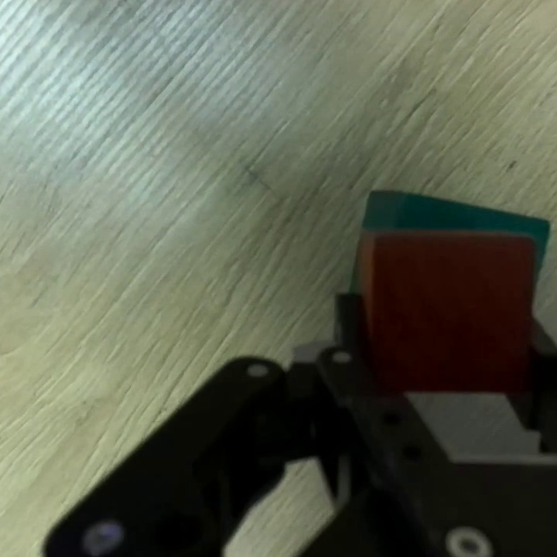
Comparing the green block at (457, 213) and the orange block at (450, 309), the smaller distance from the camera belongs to the orange block.
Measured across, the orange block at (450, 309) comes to 41 mm.
